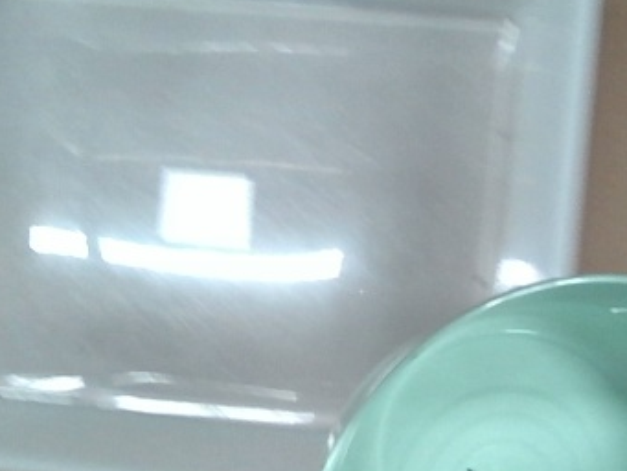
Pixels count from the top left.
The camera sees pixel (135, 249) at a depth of 38 centimetres.
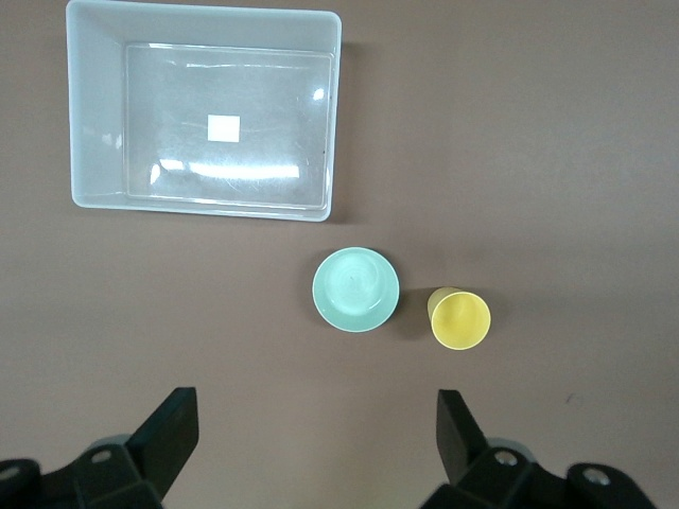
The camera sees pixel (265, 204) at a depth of 60 centimetres.
